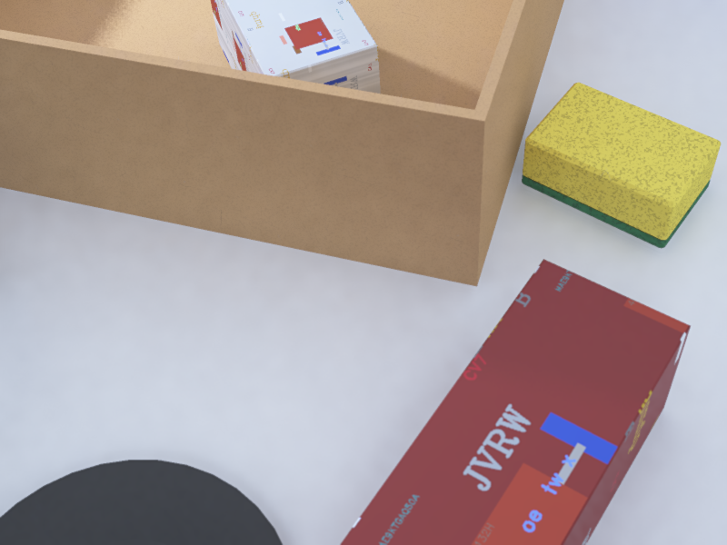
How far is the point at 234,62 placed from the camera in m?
0.648

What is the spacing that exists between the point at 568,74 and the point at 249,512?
34.5 cm

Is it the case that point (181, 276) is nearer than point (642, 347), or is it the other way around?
point (642, 347)

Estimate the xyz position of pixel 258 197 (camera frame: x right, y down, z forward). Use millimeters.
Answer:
(-55, -39, 552)

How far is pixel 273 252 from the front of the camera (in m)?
0.577

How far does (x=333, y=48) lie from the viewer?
0.566 meters

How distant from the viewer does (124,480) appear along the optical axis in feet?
1.576

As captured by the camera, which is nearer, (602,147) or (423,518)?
(423,518)

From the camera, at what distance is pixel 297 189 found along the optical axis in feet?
1.761

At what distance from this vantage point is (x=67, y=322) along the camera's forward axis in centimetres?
55.6

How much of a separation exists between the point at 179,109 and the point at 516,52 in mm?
168

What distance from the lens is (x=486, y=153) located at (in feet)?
1.598

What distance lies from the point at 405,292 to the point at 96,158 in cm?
18.2

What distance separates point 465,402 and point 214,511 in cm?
12.7

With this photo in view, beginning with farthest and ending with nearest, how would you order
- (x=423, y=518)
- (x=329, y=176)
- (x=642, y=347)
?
(x=329, y=176) → (x=642, y=347) → (x=423, y=518)

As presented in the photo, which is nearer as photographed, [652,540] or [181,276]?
[652,540]

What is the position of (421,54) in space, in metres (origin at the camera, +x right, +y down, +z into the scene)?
(0.037, -0.139, 0.667)

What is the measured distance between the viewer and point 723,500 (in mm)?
473

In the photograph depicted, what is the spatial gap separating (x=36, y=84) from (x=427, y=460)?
0.283 metres

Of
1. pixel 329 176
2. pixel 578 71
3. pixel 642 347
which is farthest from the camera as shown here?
pixel 578 71

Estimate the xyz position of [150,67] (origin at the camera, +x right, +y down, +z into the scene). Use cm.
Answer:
(-10.1, -9.7, 49.9)

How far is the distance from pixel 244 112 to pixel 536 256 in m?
0.176

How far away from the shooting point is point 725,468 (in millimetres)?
482
